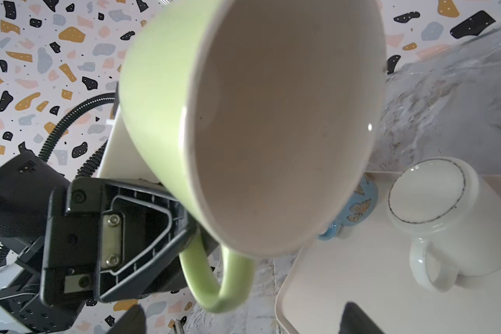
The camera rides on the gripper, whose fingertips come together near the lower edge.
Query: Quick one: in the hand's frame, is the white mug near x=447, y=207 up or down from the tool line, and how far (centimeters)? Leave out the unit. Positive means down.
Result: 4.1
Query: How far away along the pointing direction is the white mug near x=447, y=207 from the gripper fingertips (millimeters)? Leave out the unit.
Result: 127
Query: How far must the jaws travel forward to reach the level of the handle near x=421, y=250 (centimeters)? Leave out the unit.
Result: 12.2
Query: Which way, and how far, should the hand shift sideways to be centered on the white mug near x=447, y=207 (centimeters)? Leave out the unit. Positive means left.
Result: -17.5
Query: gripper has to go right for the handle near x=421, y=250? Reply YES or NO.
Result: YES
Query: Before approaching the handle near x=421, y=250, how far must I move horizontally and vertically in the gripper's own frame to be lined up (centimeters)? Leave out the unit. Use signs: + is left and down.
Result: [-16.1, 8.1]
